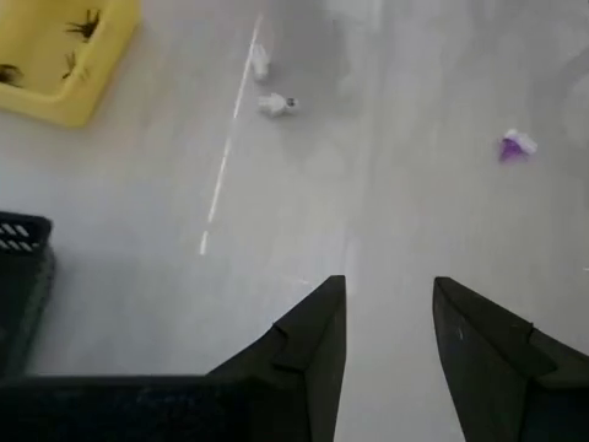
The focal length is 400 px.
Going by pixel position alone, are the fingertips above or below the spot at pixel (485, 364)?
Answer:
The fingertips appear above the spot at pixel (485, 364) in the image.
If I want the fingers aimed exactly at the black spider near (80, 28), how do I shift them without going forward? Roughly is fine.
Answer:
I'd say 242 mm left and 98 mm up.
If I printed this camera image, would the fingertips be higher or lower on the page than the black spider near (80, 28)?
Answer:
In the camera image, the fingertips appear lower than the black spider near (80, 28).
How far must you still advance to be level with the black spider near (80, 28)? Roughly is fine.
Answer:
Around 269 mm forward.
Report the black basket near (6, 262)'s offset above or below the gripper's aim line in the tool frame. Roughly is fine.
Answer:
Move the gripper 58 mm down.
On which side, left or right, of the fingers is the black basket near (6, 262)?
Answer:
Going by the photo, left.
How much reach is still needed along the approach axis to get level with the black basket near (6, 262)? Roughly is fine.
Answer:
Around 142 mm forward.
